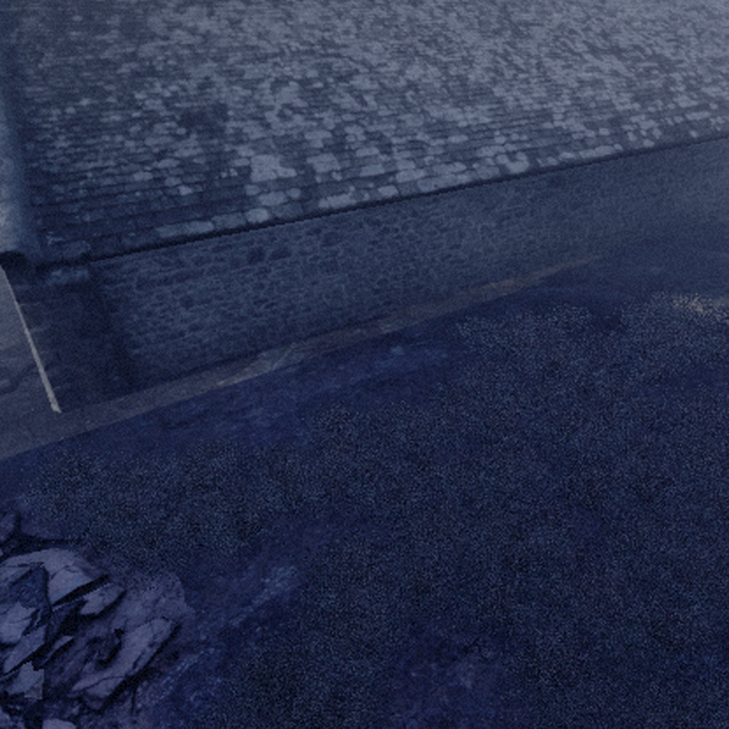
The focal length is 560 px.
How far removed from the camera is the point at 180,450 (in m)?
9.91

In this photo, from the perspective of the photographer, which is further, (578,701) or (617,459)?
(617,459)

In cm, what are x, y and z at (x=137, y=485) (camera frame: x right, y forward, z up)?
(-332, 885, -176)

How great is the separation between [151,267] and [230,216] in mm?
1842

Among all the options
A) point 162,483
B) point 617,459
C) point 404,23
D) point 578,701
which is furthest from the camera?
point 404,23

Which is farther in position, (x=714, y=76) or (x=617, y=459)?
(x=714, y=76)

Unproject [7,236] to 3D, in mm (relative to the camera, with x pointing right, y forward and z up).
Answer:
(-6166, 10318, 2286)

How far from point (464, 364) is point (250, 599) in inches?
219

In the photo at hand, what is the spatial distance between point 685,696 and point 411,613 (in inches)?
108

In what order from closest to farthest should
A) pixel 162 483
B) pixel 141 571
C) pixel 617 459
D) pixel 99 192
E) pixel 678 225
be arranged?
pixel 141 571 → pixel 617 459 → pixel 162 483 → pixel 99 192 → pixel 678 225

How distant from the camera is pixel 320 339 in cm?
1314

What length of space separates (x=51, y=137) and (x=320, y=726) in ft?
37.9

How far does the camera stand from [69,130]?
38.3ft

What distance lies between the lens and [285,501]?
799cm

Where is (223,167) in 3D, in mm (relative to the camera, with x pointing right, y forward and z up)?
(-2956, 12088, 4243)

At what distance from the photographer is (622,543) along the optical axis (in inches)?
256

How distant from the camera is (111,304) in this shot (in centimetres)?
1145

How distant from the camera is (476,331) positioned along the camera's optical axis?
1218 cm

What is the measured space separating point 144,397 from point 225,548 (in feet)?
17.3

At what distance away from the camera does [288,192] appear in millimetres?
12186

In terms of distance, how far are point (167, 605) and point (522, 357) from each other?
726 cm

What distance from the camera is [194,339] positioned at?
40.6 ft
